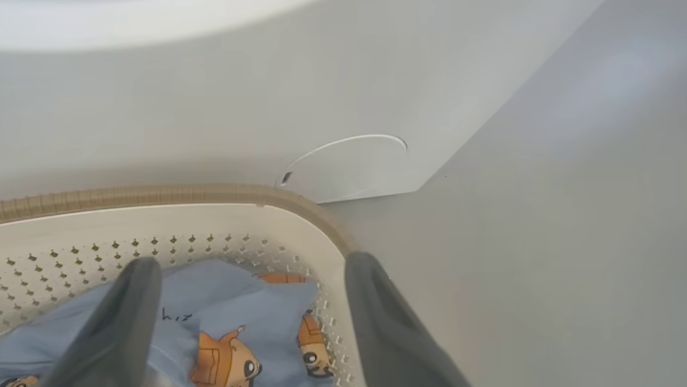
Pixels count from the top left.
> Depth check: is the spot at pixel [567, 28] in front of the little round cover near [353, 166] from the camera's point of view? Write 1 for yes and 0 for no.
1
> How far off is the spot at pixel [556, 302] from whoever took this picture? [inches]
19.7 inches.
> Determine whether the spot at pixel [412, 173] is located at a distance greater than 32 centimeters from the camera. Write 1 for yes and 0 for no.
1
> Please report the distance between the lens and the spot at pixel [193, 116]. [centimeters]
25.7 centimeters.
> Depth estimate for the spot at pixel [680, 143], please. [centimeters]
71.8 centimeters.
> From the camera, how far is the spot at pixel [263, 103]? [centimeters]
26.8 centimeters.
